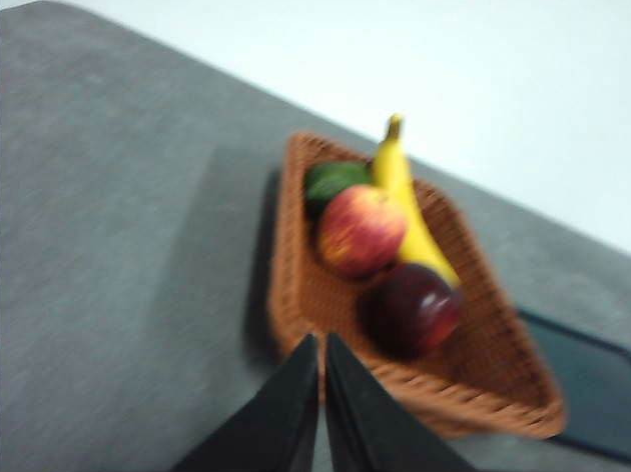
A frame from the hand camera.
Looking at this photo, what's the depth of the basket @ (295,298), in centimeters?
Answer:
24.0cm
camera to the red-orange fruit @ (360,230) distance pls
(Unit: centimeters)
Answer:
34.0cm
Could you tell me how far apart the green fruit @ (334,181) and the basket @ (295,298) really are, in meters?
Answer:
0.181m
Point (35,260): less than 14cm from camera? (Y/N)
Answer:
N
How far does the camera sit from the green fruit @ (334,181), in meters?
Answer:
0.400m
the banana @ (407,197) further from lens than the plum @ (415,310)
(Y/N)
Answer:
Y
